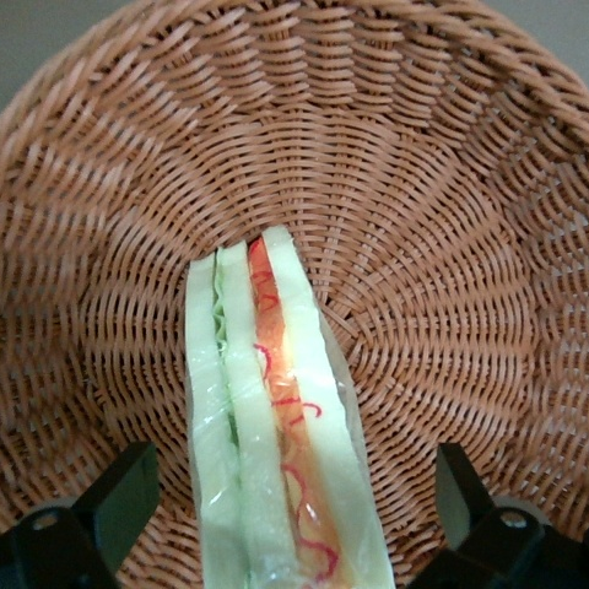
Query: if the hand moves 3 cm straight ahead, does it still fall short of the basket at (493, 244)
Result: yep
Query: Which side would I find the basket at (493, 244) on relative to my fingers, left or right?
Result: right
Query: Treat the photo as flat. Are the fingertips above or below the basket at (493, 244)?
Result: below
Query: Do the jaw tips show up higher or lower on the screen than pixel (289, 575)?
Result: higher
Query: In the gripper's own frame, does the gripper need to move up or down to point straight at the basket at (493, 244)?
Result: up
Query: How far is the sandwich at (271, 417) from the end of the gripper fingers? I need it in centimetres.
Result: 2 cm
